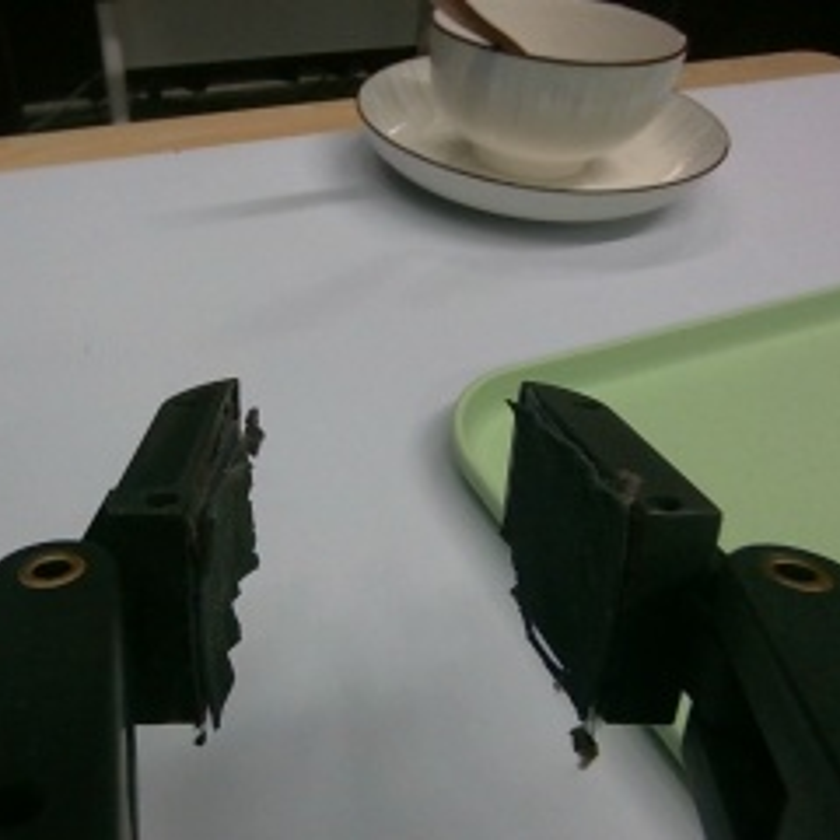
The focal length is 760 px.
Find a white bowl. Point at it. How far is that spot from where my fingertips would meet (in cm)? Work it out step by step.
Where the fingertips would meet: at (373, 470), depth ~ 11.4 cm
White bowl: at (547, 106), depth ~ 32.4 cm
Forward = object depth - fingertip depth = 32.4 - 11.4 = 21.0 cm
Right of the fingertips ~ 9.3 cm
Down from the fingertips ~ -14.2 cm
Total distance = sqrt(forward**2 + right**2 + down**2) = sqrt(21.0**2 + 9.3**2 + (-14.2)**2) = 27.0 cm
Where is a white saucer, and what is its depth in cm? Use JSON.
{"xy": [593, 194], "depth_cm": 31.6}
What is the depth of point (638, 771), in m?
0.168
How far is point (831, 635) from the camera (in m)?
0.062
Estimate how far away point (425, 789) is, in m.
0.164
